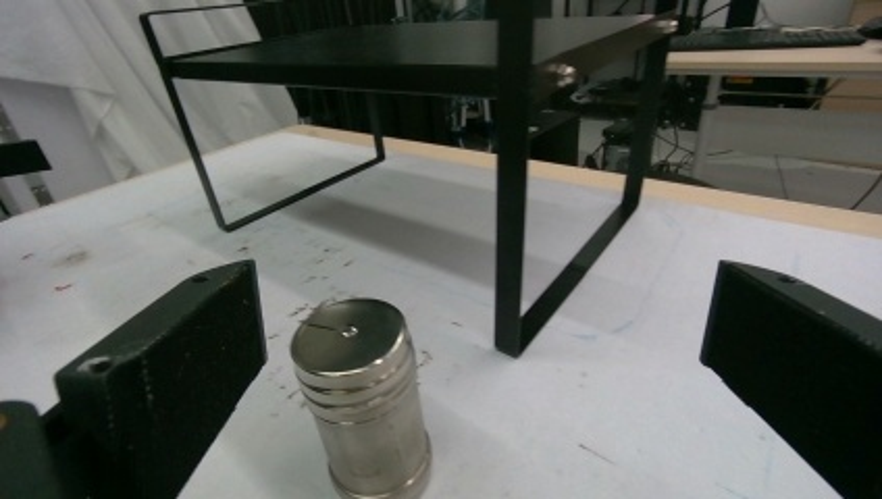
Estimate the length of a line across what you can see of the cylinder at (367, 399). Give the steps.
Actual size ≈ 3.8 cm
Endpoints: (310, 409), (419, 391)
Size in pixels = √((419 − 310)² + (409 − 391)²) = 110 px
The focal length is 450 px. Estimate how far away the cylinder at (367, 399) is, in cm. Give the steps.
Distance from the camera = focal length × actual size ÷ size in pixels = 450 × 3.8 ÷ 110 = 15.5 cm
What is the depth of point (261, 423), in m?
0.222
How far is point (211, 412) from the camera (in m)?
0.074
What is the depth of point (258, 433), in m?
0.217
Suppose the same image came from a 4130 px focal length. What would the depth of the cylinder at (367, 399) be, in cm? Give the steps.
Distance from the camera = focal length × actual size ÷ size in pixels = 4130 × 3.8 ÷ 110 = 142.7 cm
